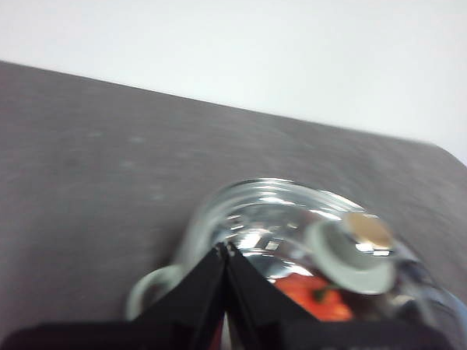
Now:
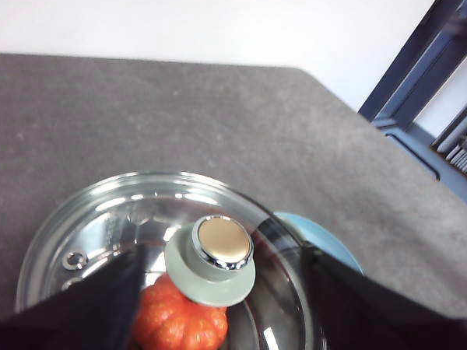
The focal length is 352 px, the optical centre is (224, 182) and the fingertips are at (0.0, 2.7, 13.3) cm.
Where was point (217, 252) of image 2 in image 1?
[364, 237]
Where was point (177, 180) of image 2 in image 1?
[317, 198]
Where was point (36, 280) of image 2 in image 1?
[203, 234]
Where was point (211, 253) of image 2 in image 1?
[358, 236]
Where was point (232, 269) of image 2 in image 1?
[373, 255]
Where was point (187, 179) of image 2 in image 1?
[327, 199]
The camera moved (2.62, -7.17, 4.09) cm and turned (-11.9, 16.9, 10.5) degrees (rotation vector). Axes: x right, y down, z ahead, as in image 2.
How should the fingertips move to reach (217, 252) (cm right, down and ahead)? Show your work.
Same point in image 1: (364, 237)
Lens distortion: small
Without the rotation = (364, 237) rotated by (11.9, -16.9, -10.5) degrees = (254, 147)
Parallax in y = 147 - 252 = -105 px
Pixels from centre = 147 - 182 = -35 px
Depth = (focal length * move down - pixels from centre * move ahead) / parallax = (352 * (-7.17) - (-35) * 4.09) / (-105) = (-2523.84 - (-143.15)) / (-105) = -2380.69 / (-105) = 22.7 cm
Right of the camera = (x - centre x) * depth / focal length = (217 - 224) * 22.7 / 352 = -0.5 cm
Down from the camera = (y - centre y) * depth / focal length = (252 - 182) * 22.7 / 352 = 4.5 cm
Offset = (right, down, depth) - fingertips = (-0.5, 4.5, 22.7) - (0.0, 2.7, 13.3) = (-0.5, 1.8, 9.4) cm
Would closing now pinch that exact spot? no
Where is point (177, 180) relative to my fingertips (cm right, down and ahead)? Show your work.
Same point in image 1: (317, 198)
Lens distortion: small
Without the rotation = (317, 198) rotated by (11.9, -16.9, -10.5) degrees = (207, 117)
Parallax in y = 117 - 180 = -63 px
Pixels from centre = 117 - 182 = -65 px
Depth = (focal length * move down - pixels from centre * move ahead) / parallax = (352 * (-7.17) - (-65) * 4.09) / (-63) = (-2523.84 - (-265.85)) / (-63) = -2257.99 / (-63) = 35.8 cm
Right of the camera = (x - centre x) * depth / focal length = (177 - 224) * 35.8 / 352 = -4.8 cm
Down from the camera = (y - centre y) * depth / focal length = (180 - 182) * 35.8 / 352 = -0.2 cm
Offset = (right, down, depth) - fingertips = (-4.8, -0.2, 35.8) - (0.0, 2.7, 13.3) = (-4.8, -2.9, 22.5) cm
Would closing now pinch that exact spot? no
